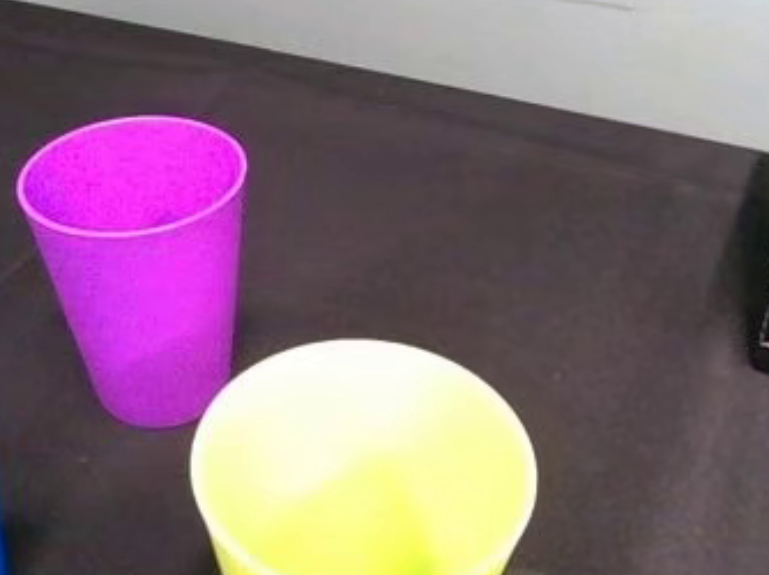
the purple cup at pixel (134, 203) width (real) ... 53 mm.
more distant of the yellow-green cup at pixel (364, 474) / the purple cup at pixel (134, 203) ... The purple cup.
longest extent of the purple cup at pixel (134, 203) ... 92 mm.
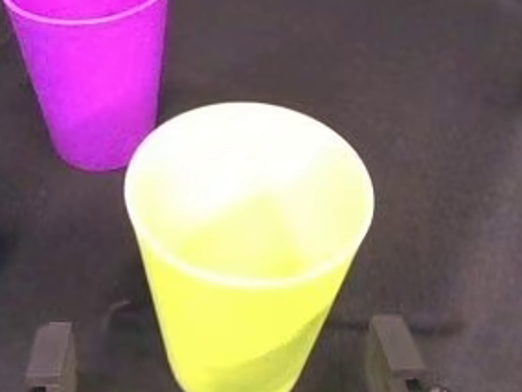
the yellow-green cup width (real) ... 57 mm.
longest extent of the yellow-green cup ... 83 mm.
